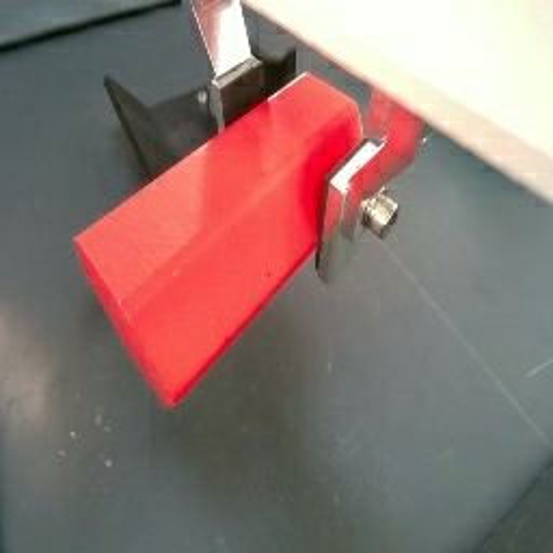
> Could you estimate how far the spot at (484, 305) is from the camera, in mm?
212 mm.
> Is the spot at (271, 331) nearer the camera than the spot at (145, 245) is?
No.
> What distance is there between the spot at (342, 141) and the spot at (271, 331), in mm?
104 mm.
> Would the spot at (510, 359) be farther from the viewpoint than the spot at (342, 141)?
Yes.
